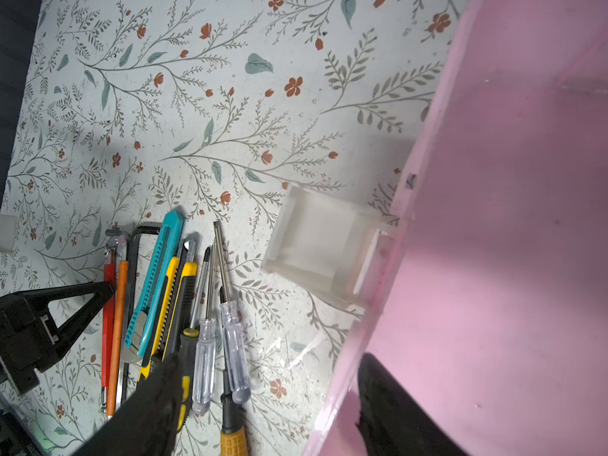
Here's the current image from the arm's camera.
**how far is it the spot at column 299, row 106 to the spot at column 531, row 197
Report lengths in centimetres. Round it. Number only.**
16

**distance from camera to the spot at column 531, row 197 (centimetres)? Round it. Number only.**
17

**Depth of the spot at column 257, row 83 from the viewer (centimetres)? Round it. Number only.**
23

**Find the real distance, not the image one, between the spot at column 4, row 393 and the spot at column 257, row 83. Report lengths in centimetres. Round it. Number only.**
57

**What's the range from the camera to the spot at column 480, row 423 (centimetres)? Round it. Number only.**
17

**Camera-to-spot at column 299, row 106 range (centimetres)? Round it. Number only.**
22

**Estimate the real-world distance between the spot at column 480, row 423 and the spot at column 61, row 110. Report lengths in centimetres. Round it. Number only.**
56

